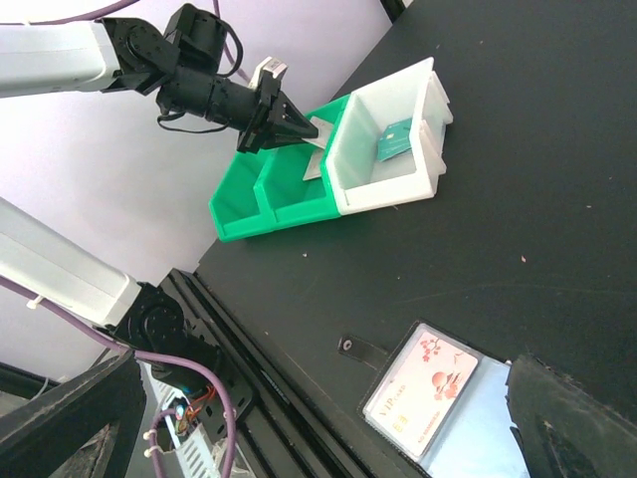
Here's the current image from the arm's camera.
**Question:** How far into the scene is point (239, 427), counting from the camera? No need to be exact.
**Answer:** In camera coordinates, point (239, 427) has a depth of 41 centimetres.

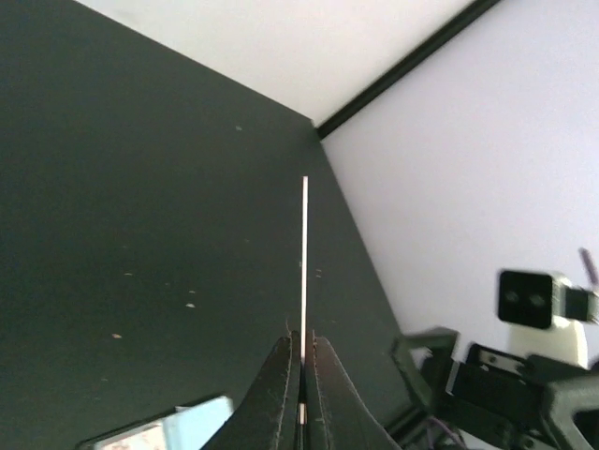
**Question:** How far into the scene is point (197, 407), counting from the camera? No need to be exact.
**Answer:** In camera coordinates, point (197, 407) has a depth of 37 centimetres.

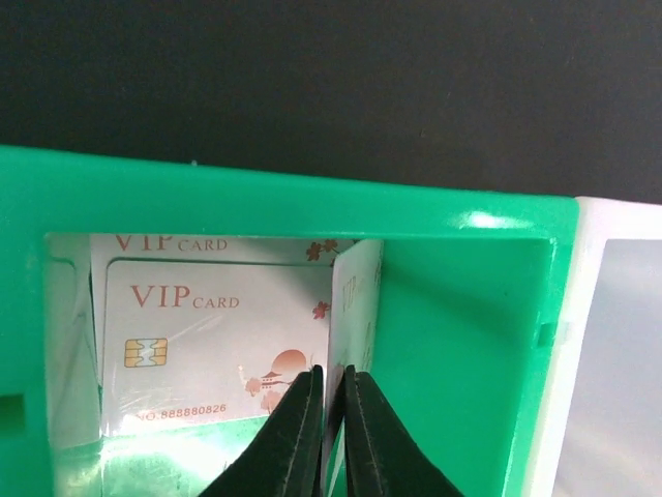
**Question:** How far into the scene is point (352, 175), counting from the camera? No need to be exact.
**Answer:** In camera coordinates, point (352, 175) has a depth of 16 centimetres.

